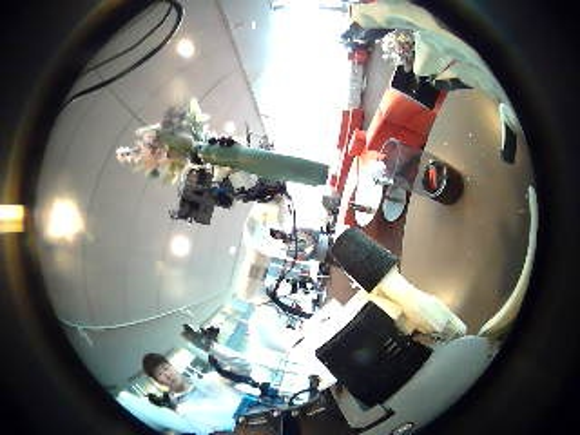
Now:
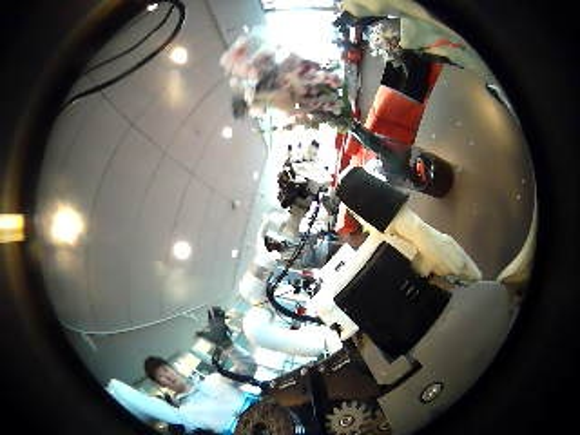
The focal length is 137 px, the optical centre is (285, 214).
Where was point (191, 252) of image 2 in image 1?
[189, 250]
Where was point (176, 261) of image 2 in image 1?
[175, 259]
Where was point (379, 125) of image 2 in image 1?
[387, 127]
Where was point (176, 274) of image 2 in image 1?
[175, 271]
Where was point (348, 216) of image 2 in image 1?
[350, 216]
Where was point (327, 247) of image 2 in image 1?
[327, 243]
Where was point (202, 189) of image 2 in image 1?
hidden
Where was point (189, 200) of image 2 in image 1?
hidden
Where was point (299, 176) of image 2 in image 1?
moved
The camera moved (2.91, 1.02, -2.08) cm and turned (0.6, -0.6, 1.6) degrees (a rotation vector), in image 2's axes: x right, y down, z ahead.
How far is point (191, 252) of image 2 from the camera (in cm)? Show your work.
Match in image 1: (189, 250)
Lens distortion: too large to triangulate
Depth ≈ 213.0 cm
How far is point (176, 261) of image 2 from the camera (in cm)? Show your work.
Match in image 1: (175, 259)
Lens distortion: too large to triangulate
Depth ≈ 181.7 cm
